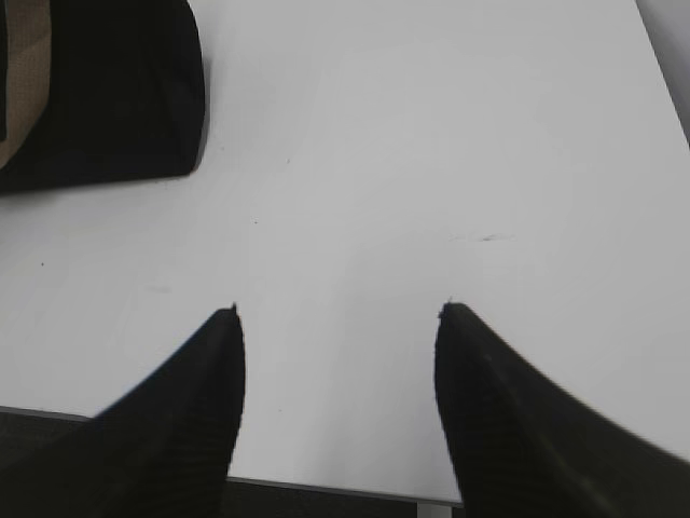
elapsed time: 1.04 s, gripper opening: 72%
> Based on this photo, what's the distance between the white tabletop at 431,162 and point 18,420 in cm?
32.5 cm
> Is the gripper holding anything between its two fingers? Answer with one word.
No
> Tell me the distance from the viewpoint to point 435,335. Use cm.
33.6 cm
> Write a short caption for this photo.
Two dark gripper fingers reach over a mostly bare white surface with a black and brown item at its corner.
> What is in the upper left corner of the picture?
It is a black item with a brown part at its left side, only partly in view.
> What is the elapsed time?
1.04 s
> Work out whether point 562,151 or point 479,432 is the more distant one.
Point 562,151
